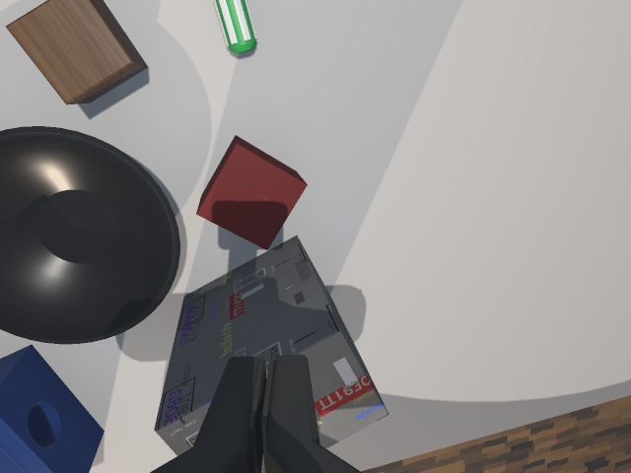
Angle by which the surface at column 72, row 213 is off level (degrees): 0
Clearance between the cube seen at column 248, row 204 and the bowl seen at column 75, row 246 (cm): 1.4
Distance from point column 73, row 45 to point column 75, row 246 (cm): 13.3
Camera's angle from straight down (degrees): 22
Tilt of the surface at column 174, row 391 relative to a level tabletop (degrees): 90
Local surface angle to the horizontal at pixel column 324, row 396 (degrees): 0
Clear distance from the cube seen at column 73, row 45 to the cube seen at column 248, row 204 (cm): 6.6
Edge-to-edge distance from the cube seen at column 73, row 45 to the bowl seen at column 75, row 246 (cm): 1.4
